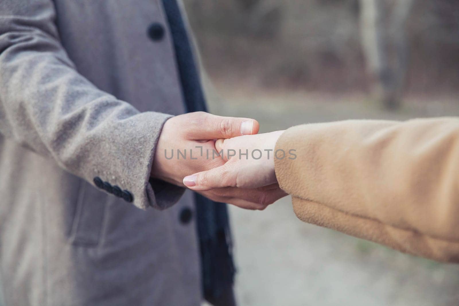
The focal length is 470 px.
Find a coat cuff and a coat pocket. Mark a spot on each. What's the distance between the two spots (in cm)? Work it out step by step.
Coat cuff: at (132, 162), depth ≈ 46.6 cm
Coat pocket: at (89, 216), depth ≈ 58.0 cm
Difference across the image ≈ 10.4 cm
Depth difference = 58.0 − 46.6 = 11.4 cm
Straight-line distance = √(difference across the image² + depth difference²) = √(10.4² + 11.4²) = 15.4 cm
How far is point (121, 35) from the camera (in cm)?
59.3
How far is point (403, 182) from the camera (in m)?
0.368
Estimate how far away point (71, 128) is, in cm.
47.8
